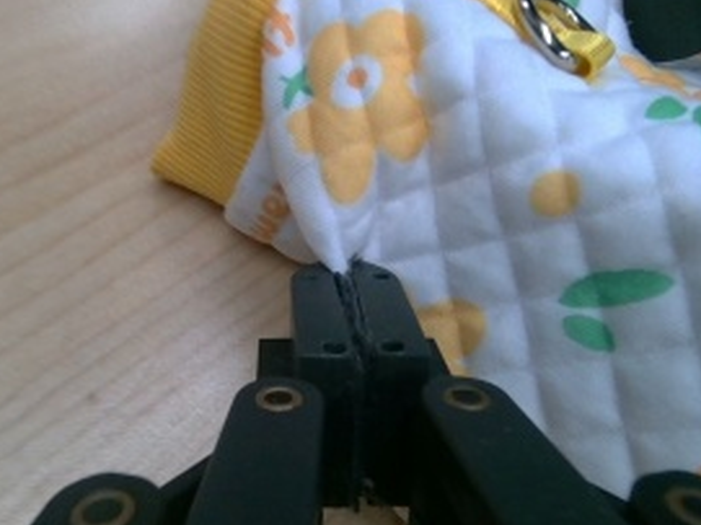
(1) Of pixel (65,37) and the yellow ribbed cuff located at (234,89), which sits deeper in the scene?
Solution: pixel (65,37)
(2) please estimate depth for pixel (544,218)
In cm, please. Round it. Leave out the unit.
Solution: 10
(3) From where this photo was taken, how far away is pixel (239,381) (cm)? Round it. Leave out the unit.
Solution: 12
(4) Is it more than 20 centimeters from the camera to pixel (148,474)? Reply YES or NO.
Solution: NO
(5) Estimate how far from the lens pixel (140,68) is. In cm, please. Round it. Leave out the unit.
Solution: 16
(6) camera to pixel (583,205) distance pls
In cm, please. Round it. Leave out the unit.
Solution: 10
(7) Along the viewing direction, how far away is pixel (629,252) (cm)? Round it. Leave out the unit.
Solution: 10
